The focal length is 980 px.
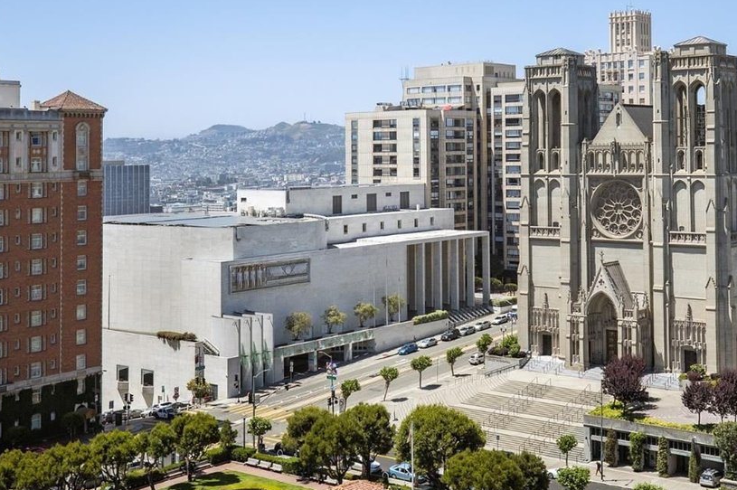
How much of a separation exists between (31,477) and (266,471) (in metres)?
19.2

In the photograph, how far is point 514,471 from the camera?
57.7m

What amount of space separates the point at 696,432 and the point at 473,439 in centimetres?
1735

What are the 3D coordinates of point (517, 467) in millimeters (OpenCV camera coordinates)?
(8890, 13238, 58038)

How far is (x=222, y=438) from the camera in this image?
76868mm

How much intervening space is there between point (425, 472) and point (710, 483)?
20352 millimetres

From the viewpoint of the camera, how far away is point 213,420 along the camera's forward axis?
7440 centimetres

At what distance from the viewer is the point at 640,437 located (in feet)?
236

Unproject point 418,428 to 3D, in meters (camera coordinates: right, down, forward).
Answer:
(3.36, 12.19, 65.51)

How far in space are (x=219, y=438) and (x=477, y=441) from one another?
2081 cm

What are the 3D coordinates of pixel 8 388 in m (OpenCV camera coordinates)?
(-29.23, 11.66, 82.64)

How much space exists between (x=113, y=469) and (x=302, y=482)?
1369cm

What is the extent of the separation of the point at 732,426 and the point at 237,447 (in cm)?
3744

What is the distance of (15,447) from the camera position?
81.9 metres

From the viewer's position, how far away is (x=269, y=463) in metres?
76.9

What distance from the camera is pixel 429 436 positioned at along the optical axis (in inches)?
2548

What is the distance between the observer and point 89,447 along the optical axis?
67280mm

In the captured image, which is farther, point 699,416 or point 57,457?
point 699,416

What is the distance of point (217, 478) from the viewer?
243ft
